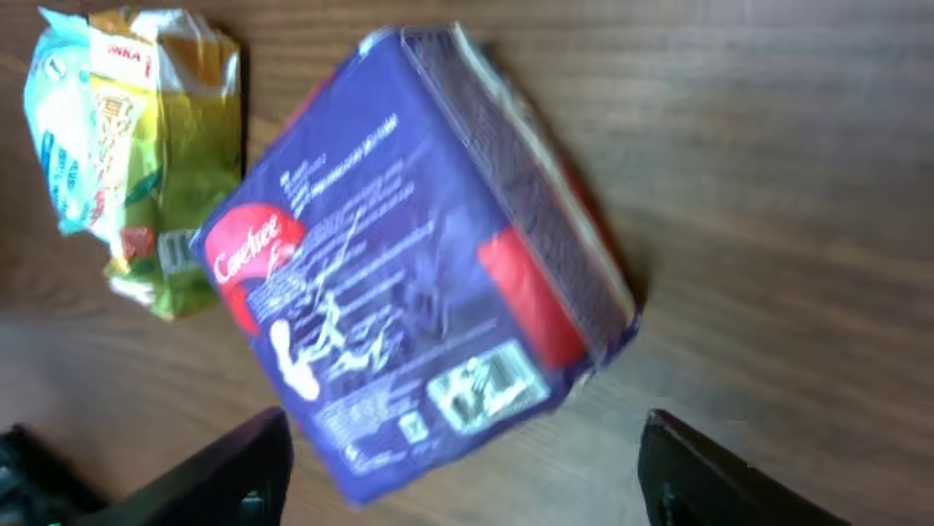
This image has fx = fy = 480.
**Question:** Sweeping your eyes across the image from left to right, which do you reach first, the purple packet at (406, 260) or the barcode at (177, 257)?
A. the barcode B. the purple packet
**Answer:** A.

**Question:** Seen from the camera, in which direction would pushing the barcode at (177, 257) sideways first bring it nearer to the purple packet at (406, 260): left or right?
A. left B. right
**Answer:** B.

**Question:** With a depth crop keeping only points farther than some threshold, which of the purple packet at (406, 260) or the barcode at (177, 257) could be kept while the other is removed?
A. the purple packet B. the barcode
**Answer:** B.

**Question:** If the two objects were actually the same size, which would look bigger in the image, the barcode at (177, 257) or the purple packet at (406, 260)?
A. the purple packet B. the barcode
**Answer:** A.

